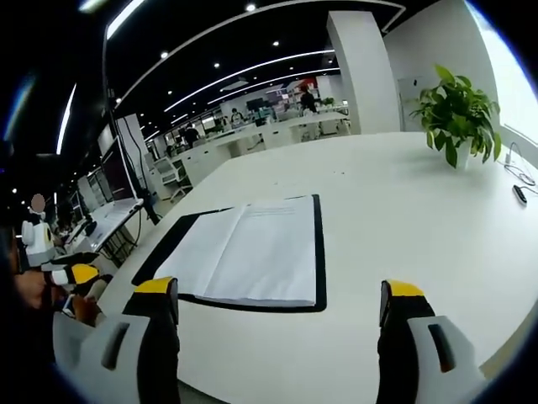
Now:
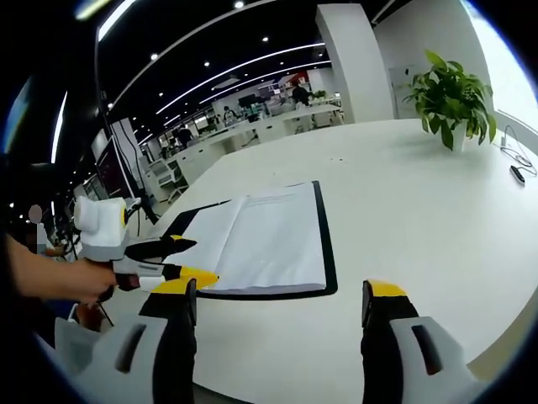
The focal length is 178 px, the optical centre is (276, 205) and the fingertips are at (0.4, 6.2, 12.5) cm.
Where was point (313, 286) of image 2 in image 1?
[303, 302]
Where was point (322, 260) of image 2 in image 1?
[314, 277]
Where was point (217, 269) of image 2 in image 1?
[213, 278]
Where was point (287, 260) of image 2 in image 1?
[280, 275]
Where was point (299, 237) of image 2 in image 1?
[294, 253]
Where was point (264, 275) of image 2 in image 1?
[257, 288]
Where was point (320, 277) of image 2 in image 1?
[311, 294]
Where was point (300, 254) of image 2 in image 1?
[293, 270]
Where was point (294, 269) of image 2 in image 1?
[286, 285]
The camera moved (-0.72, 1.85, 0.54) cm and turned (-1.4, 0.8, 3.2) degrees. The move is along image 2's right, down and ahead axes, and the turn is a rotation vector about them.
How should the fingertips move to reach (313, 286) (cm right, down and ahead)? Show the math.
Match in image 1: (303, 302)
Lens distortion: too large to triangulate
Depth ≈ 21.6 cm
Right of the camera ≈ 5.0 cm
Down from the camera ≈ 10.7 cm
From the fingertips = (right, down, depth) − fingertips = (5.0, 10.7, 21.6) − (0.4, 6.2, 12.5) = (4.6, 4.5, 9.1) cm
Between the fingers? no
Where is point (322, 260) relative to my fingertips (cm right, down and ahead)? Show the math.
Match in image 1: (314, 277)
Lens distortion: too large to triangulate
Depth ≈ 24.4 cm
Right of the camera ≈ 6.7 cm
Down from the camera ≈ 7.9 cm
From the fingertips = (right, down, depth) − fingertips = (6.7, 7.9, 24.4) − (0.4, 6.2, 12.5) = (6.3, 1.7, 11.9) cm
Between the fingers? no
